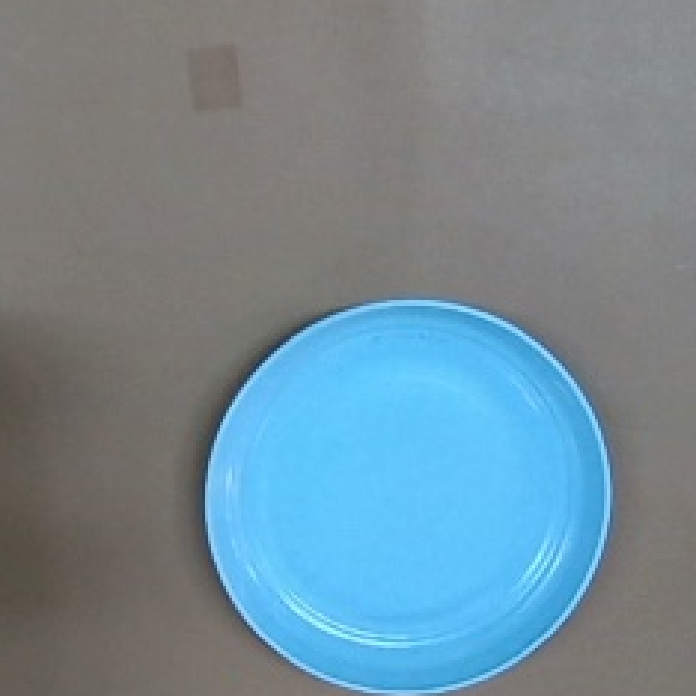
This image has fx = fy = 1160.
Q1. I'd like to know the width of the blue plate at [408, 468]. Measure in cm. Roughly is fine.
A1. 20

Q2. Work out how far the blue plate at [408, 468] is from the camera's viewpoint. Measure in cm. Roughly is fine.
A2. 58

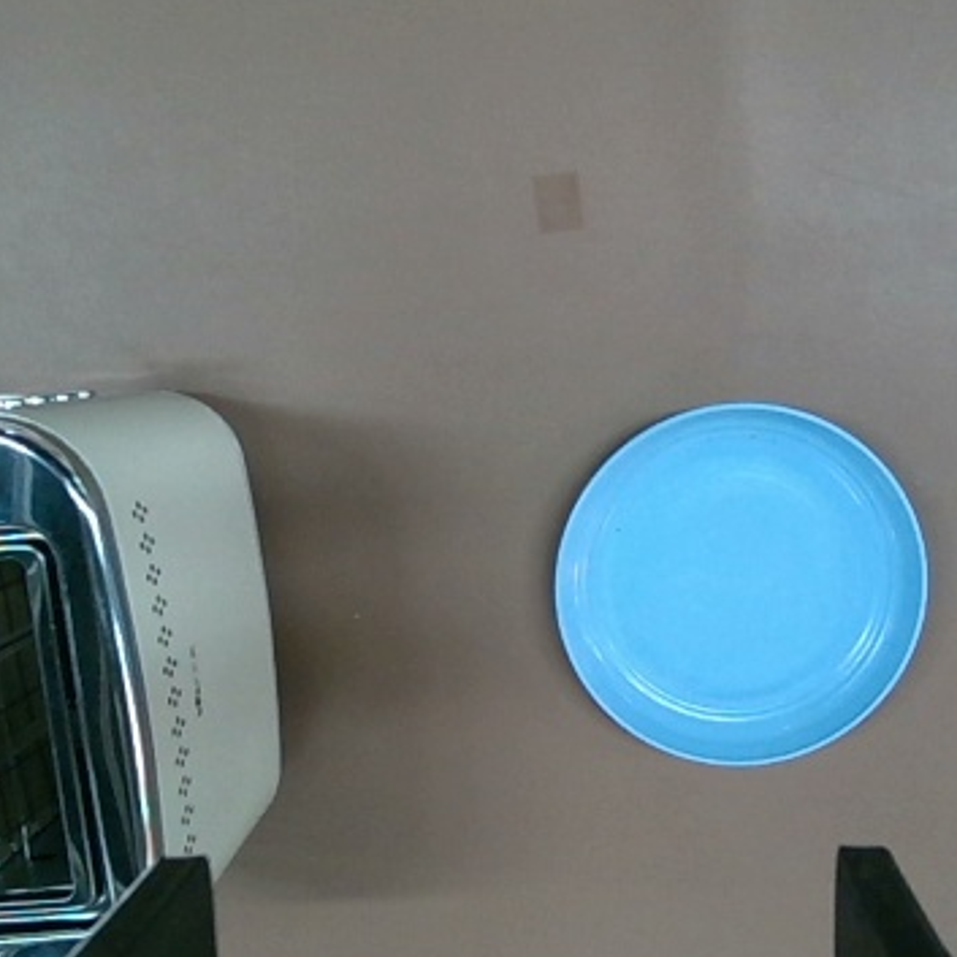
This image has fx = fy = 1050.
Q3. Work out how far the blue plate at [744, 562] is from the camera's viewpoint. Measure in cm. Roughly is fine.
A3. 57

